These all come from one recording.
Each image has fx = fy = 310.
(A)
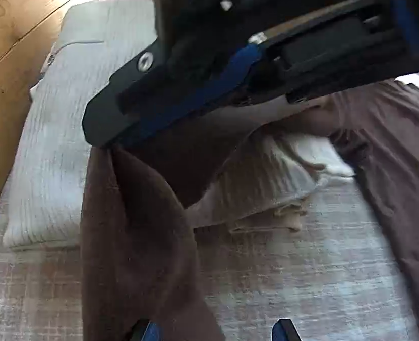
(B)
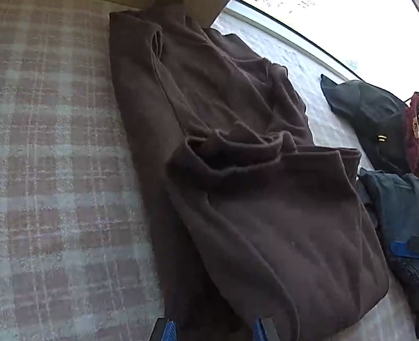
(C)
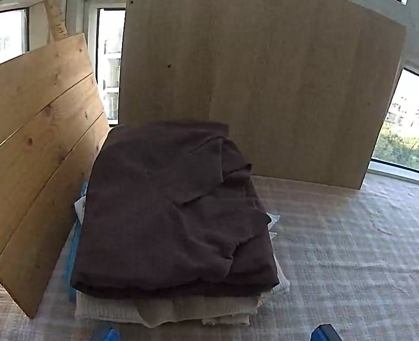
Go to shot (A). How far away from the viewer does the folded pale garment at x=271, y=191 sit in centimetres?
~19.3 cm
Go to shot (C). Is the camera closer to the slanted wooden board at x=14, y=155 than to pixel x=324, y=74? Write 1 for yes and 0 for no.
1
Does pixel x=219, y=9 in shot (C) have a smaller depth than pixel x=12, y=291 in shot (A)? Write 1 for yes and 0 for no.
0
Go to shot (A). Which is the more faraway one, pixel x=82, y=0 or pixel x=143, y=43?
pixel x=82, y=0
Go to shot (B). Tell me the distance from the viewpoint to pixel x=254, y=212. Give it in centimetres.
~21.7 cm
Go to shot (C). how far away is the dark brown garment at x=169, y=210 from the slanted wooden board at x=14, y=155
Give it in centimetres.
~21.3 cm
